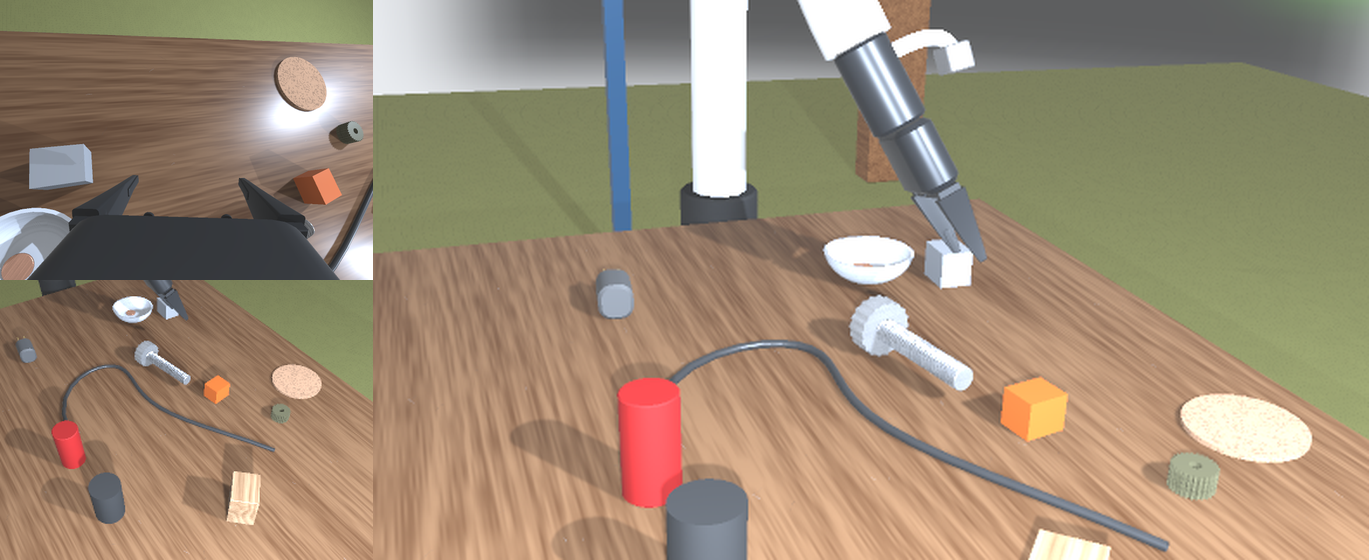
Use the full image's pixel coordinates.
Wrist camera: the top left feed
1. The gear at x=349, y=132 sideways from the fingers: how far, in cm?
right 24.1
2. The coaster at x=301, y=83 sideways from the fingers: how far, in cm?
right 17.8
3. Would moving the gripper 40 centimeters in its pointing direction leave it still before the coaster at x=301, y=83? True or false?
False.
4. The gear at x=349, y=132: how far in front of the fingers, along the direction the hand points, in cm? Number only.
14.4
